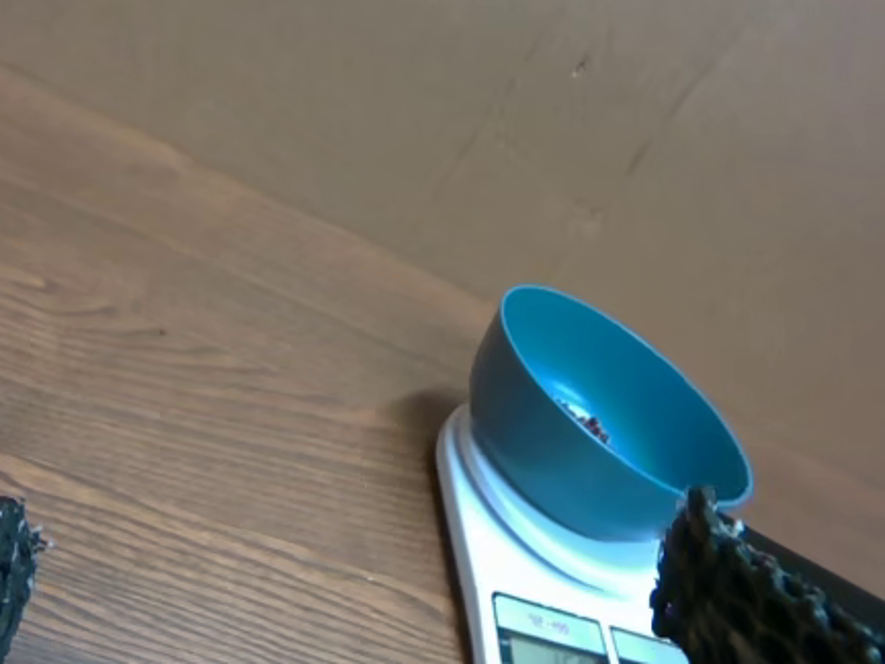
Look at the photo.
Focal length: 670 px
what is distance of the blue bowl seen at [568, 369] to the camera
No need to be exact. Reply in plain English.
46 cm.
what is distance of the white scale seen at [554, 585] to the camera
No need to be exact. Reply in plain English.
34 cm.
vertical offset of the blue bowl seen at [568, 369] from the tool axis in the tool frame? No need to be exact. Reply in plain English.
You'd move 17 cm down.
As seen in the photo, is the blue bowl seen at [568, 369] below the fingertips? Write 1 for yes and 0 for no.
0.
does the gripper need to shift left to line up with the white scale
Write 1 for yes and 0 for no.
0
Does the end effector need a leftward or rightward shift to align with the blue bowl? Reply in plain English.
Going by the photo, right.
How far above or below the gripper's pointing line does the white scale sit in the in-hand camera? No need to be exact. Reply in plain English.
21 cm down.
